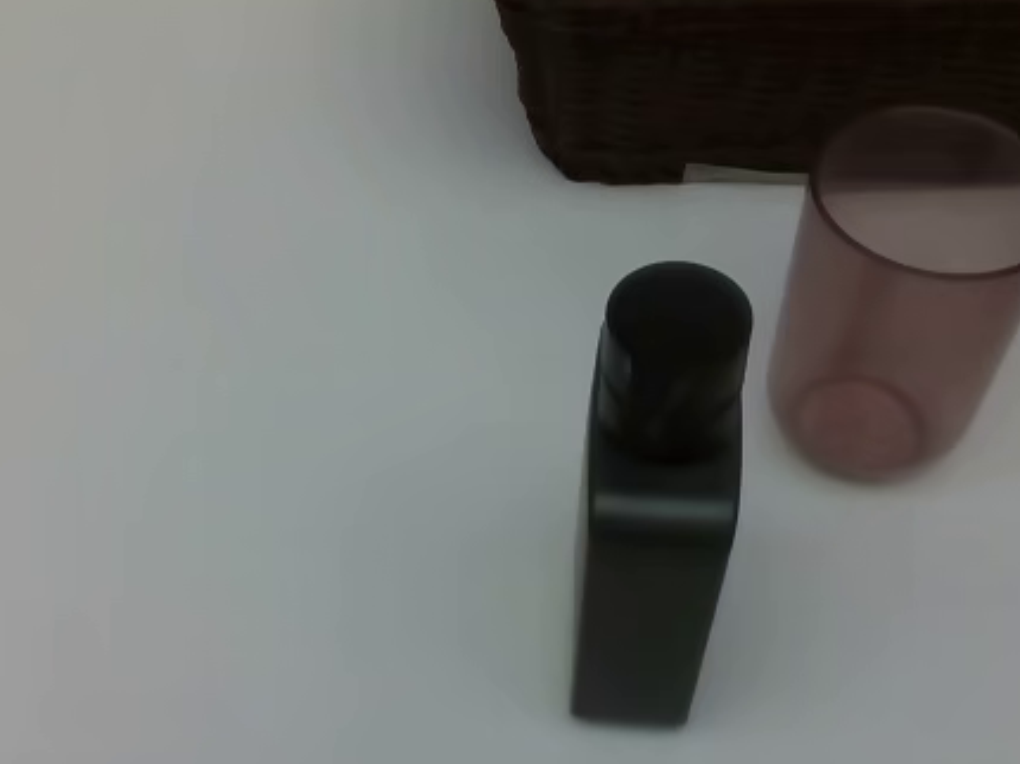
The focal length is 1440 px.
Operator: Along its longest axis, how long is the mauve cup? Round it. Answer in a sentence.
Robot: It's 4 in long.
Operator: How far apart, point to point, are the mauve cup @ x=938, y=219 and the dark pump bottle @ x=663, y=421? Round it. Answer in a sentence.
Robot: I'd say 6 in.
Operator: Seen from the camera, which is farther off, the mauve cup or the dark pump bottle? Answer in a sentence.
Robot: The mauve cup sits farther back.
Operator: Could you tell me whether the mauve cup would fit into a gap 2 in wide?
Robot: no
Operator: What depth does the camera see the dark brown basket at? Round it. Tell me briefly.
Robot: 18 in from the camera.
